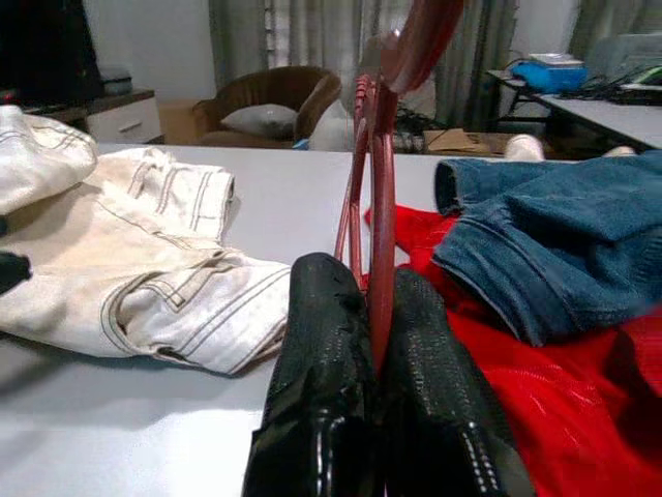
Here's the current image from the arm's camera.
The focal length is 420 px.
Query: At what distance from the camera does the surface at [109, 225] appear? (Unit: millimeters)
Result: 382
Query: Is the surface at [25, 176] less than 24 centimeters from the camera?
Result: No.
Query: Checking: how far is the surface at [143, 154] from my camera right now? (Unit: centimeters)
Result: 61.7
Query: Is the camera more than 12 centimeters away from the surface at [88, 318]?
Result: Yes.
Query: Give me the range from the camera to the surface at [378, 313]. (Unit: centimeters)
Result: 7.1
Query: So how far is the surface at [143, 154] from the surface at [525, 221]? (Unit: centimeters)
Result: 55.2
